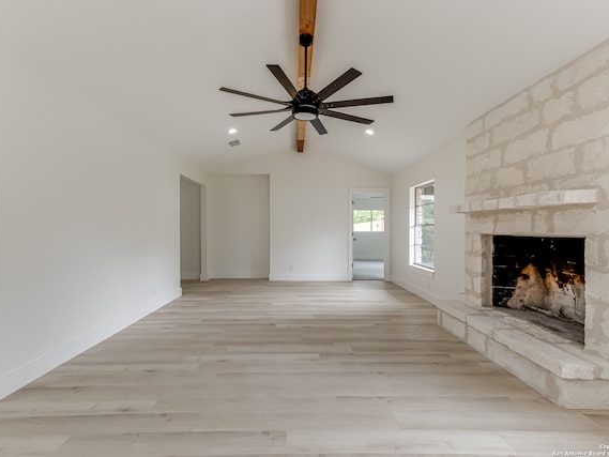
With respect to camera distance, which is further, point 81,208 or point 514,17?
point 81,208

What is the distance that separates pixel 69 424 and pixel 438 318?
3.47m

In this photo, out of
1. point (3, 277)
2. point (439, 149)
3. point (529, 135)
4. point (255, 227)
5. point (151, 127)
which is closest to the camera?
point (3, 277)

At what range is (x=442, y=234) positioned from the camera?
15.0 ft

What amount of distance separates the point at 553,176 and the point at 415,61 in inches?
58.4

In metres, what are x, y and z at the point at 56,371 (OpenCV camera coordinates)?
(-1.99, 1.15, 2.46)

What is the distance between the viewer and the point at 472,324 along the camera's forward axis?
291 centimetres

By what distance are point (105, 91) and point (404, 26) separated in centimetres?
272

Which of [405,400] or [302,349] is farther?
[302,349]

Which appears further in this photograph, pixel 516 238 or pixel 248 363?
pixel 516 238

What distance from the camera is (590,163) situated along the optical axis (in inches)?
83.4

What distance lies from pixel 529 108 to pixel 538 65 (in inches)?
14.8

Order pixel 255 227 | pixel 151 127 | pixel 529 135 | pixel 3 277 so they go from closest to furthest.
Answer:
pixel 3 277 < pixel 529 135 < pixel 151 127 < pixel 255 227

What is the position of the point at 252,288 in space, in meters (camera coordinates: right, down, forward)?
(-1.02, 1.17, 6.01)

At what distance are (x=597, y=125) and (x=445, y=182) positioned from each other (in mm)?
2381

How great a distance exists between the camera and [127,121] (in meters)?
3.61

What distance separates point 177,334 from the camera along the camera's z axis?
3378 millimetres

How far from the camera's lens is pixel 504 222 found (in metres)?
2.90

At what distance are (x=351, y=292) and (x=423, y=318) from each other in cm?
179

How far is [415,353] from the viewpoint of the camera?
2.84m

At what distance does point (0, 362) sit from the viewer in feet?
6.80

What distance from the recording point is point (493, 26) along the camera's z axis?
2161 mm

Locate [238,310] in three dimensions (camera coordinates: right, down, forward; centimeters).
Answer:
(-94, 116, 437)
